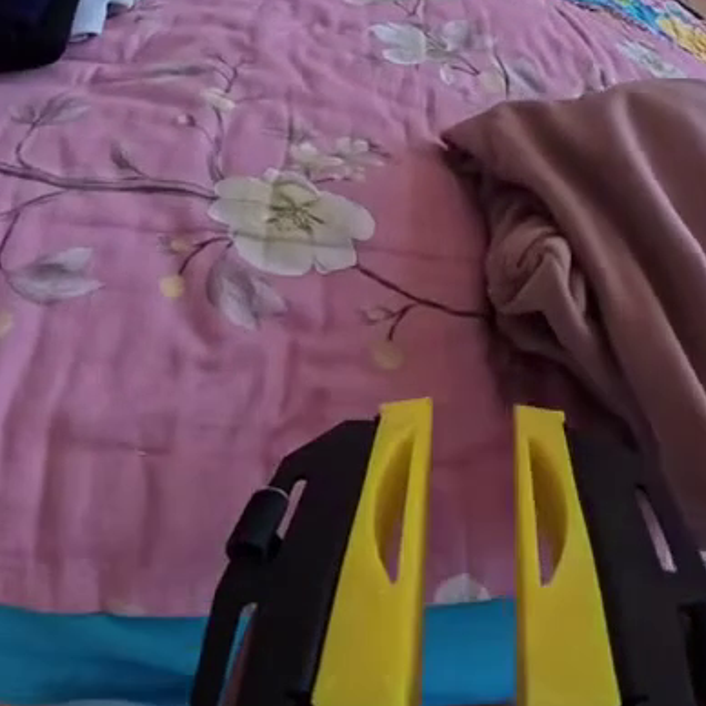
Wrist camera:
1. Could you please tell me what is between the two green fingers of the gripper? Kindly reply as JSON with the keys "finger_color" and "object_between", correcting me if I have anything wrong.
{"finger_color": "yellow, not green", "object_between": null}
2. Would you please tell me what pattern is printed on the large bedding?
It has a pattern of pale flowers, leaves and thin dark branches.
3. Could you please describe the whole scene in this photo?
A gripper with yellow and black fingers reaches over a pink quilt printed with flowers and branches. A brownish-pink piece of cloth lies bunched up on the right, and some dark and white fabric is at the top left. Blue fabric shows along the bottom, and a bit of multicoloured material is visible at the top right.
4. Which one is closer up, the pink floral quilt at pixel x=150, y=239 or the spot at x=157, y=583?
spot at x=157, y=583
